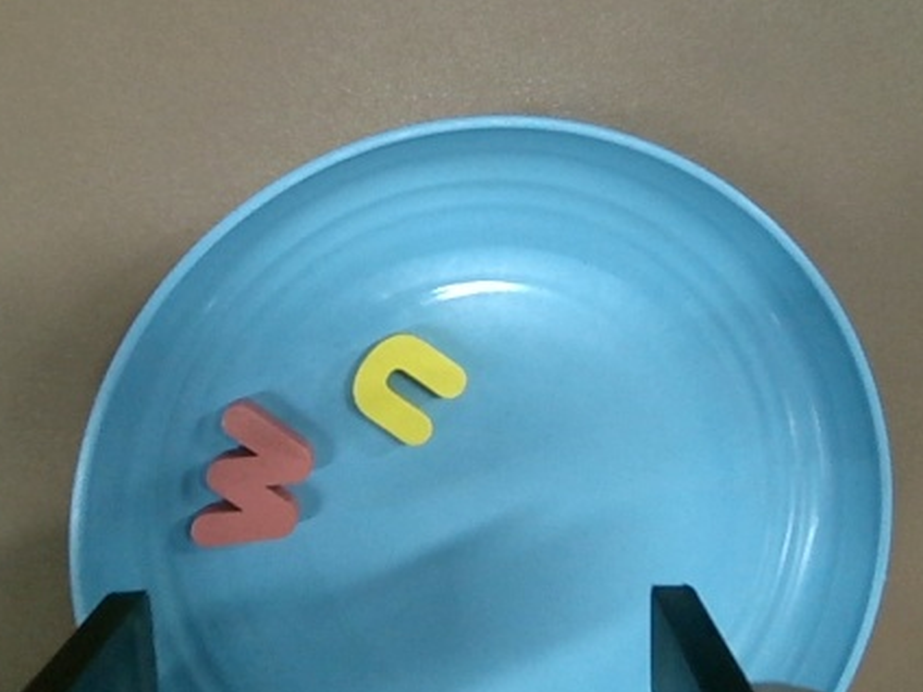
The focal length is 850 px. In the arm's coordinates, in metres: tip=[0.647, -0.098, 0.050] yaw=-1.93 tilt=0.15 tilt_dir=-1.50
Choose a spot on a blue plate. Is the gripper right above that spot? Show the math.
Blue plate: pixel (665, 421)
Spot straight below the gripper: (388, 517)
Offset right in the image ~ 0.073 m
Offset up in the image ~ 0.021 m
Image right, in the arm's axes = (cos(yaw), sin(yaw)) = (cos(-1.93), sin(-1.93)) = (-0.352, -0.936)
Image up, in the arm's axes = (-sin(yaw), cos(yaw)) = (0.936, -0.352)
Move = offset right * image right + offset up * image up = 0.073 * (-0.352, -0.936) + 0.021 * (0.936, -0.352) = (-0.006, -0.076) m
Target = tip + move = (0.647, -0.098) + (-0.006, -0.076) = (0.641, -0.174) m
Distance to move = sqrt((-0.006)**2 + (-0.076)**2) = 0.076 m
Lined up (within 0.02 m)? 0.076 >= 0.02, so no
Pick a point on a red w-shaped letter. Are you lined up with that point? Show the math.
Red w-shaped letter: pixel (273, 458)
Spot straight below the gripper: (388, 517)
Offset right in the image ~ -0.028 m
Offset up in the image ~ 0.017 m
Image right, in the arm's axes = (cos(yaw), sin(yaw)) = (cos(-1.93), sin(-1.93)) = (-0.352, -0.936)
Image up, in the arm's axes = (-sin(yaw), cos(yaw)) = (0.936, -0.352)
Move = offset right * image right + offset up * image up = -0.028 * (-0.352, -0.936) + 0.017 * (0.936, -0.352) = (0.026, 0.020) m
Target = tip + move = (0.647, -0.098) + (0.026, 0.020) = (0.673, -0.078) m
Distance to move = sqrt(0.026**2 + 0.020**2) = 0.033 m
Lined up (within 0.02 m)? 0.033 >= 0.02, so no
